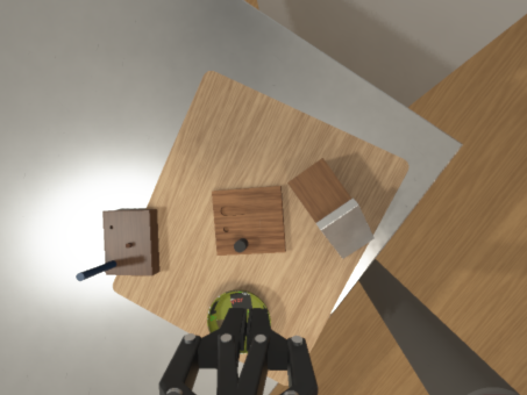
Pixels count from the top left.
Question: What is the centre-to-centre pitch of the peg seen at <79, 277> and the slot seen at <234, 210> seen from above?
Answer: 7 in

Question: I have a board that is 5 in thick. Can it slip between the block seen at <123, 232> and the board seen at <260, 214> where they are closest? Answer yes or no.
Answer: No

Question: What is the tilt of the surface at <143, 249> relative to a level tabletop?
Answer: 0°

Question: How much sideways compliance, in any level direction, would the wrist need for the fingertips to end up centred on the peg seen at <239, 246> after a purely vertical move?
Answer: 2 in

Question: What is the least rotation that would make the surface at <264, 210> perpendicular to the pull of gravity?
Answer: 0°

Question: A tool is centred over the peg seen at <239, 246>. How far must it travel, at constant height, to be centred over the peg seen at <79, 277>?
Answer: 7 in

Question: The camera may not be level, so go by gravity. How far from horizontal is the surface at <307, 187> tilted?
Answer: 0°

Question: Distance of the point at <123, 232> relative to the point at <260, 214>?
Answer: 7 in

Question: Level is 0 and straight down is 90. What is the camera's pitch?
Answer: 82°

